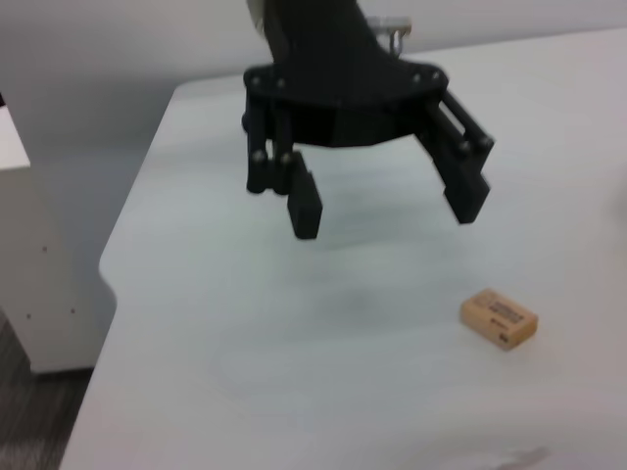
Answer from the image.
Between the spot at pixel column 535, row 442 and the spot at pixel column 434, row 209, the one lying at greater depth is the spot at pixel column 434, row 209.
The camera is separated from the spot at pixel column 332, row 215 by 16.7 inches.
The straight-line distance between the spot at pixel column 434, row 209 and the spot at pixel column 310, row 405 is 7.5 inches.
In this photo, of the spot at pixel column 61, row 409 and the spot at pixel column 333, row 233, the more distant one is the spot at pixel column 61, row 409.
